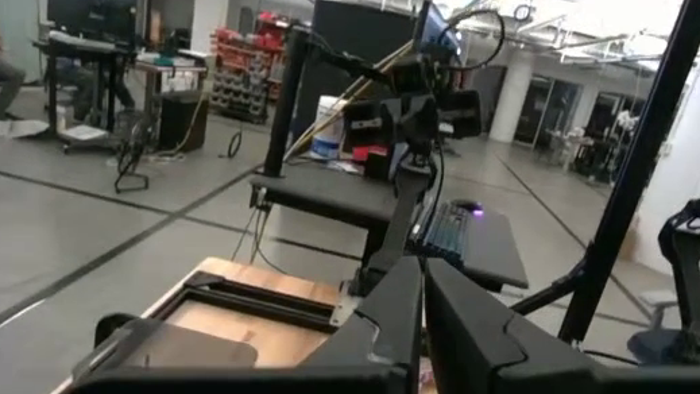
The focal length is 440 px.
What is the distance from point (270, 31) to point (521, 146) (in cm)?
299.0

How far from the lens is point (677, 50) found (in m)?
0.551

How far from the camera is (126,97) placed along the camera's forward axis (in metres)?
3.856

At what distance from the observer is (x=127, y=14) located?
3934 mm

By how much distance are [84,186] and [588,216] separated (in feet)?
12.316

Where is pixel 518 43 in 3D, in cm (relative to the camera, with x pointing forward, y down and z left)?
(444.8, -160.4, -176.8)

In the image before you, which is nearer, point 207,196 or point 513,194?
point 207,196

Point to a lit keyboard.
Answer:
[449,227]

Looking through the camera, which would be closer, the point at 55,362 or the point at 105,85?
the point at 55,362

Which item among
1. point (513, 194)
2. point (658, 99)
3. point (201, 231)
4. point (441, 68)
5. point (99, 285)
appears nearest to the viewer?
point (441, 68)

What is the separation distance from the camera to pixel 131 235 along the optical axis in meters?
2.500

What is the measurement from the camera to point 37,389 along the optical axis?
5.023ft

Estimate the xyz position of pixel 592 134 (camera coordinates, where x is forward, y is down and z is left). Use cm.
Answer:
(439.5, -66.0, -255.2)

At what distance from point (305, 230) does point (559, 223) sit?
6.448ft

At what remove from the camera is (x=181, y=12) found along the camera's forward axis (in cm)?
454.9

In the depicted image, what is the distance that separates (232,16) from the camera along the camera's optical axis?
4660 mm

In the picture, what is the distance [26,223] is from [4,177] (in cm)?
67.2

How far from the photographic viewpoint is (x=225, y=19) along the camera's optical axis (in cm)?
456.8
